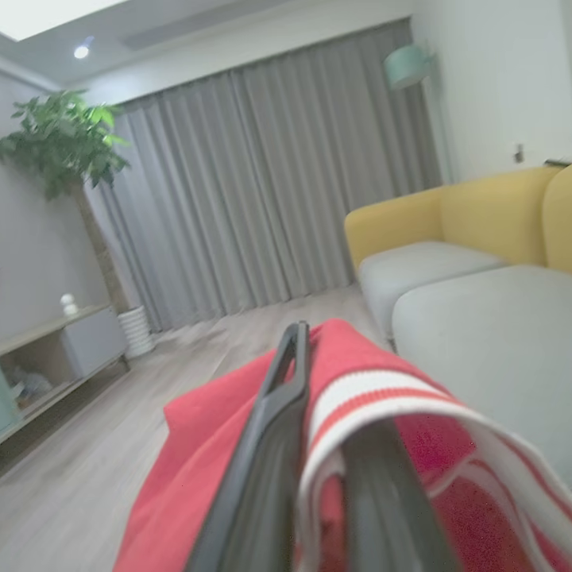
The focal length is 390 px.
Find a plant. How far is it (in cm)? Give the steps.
Pixel: (60, 144)
Opposite edges: (45, 96), (70, 190)
Apparent size = sqrt((70 - 45)**2 + (190 - 96)**2) = 97 px
Physical size ~ 62.4 cm
Distance from the camera = focal length * physical size / apparent size = 390 * 62.4 / 97 = 250.9 cm
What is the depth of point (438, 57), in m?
2.75
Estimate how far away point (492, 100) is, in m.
2.15
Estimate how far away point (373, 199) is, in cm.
344.7
